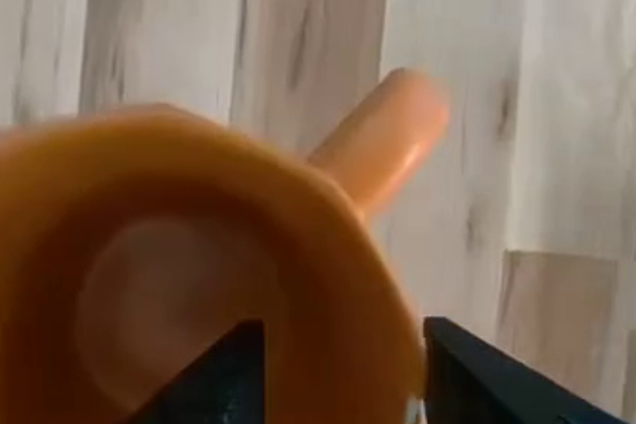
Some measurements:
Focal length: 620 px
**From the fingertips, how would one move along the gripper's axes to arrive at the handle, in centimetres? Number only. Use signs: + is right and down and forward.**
(+0.3, -3.2, +0.9)

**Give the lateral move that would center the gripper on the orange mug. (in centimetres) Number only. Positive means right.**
-5.0

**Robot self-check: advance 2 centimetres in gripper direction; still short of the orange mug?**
Yes.

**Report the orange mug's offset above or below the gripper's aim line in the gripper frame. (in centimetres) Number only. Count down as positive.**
-0.8

